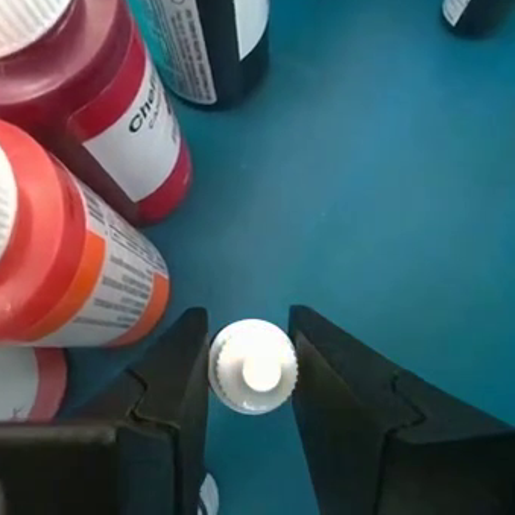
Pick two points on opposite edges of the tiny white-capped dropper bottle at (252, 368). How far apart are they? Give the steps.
Physical size ≈ 1.7 cm
Edge pixels: (252, 319), (252, 413)
Size in the image = 413 − 319 = 94 px
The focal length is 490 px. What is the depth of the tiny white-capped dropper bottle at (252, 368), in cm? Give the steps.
Depth = focal length × physical size / size in the image = 490 × 1.7 / 94 = 8.9 cm
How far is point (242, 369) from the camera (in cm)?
9.1
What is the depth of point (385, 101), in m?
0.149
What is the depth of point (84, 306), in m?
0.085
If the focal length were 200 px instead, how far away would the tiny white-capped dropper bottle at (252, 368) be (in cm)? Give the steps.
Depth = focal length × physical size / size in the image = 200 × 1.7 / 94 = 3.6 cm
